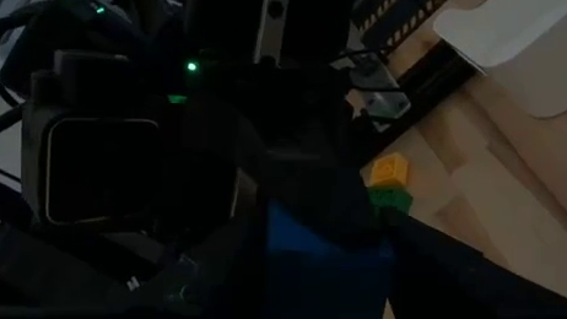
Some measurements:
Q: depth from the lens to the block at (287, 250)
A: 8.7 centimetres.
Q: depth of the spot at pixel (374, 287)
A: 8.8 centimetres.
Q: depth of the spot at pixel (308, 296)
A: 8.9 centimetres.
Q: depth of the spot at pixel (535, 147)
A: 32.8 centimetres.
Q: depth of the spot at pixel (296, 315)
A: 9.1 centimetres.
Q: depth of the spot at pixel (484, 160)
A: 36.2 centimetres.
